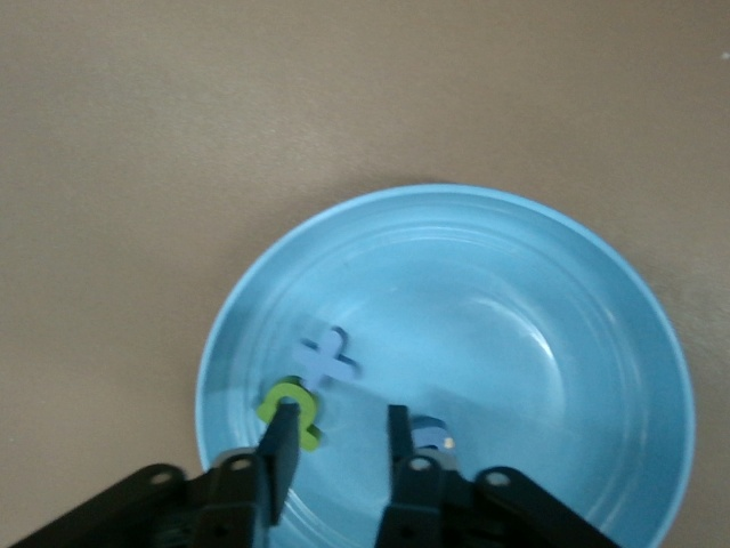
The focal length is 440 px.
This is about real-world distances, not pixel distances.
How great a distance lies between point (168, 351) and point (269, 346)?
5.4cm

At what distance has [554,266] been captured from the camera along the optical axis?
0.177m

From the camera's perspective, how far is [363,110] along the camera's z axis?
18.8 centimetres

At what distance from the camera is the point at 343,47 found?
185mm

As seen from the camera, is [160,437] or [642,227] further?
[160,437]

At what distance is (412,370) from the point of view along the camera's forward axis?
19.7 cm

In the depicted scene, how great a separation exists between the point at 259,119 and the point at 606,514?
22.8 centimetres

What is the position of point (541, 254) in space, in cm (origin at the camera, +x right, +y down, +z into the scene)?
(6.9, -1.0, 17.6)

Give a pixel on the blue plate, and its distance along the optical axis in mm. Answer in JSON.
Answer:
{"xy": [549, 297], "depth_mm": 182}

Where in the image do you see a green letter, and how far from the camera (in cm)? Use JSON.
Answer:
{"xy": [307, 403], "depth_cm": 19.7}

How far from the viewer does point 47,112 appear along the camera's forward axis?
200mm

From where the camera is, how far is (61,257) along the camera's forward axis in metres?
0.209

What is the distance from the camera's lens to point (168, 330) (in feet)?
0.686

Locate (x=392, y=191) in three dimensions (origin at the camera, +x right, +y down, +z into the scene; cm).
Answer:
(0.9, -3.3, 16.8)

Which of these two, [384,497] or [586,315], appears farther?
[384,497]

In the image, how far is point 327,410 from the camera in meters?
0.203

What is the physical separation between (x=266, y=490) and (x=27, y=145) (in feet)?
0.642

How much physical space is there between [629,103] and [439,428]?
15.7 cm
